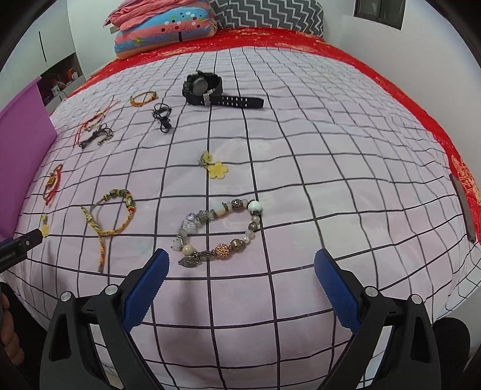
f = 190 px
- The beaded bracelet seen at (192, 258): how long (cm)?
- around 7.9 cm
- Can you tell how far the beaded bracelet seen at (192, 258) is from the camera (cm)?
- around 13.7 cm
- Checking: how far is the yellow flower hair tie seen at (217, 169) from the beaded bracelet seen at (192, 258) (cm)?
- around 9.3 cm
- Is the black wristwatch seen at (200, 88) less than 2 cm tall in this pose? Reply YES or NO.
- NO
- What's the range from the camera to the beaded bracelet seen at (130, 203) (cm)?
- around 15.9 cm
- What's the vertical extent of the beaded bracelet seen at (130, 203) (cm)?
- around 1.6 cm
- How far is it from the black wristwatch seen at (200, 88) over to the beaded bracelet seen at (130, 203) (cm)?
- around 22.3 cm
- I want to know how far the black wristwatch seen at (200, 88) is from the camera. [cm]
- around 26.0 cm
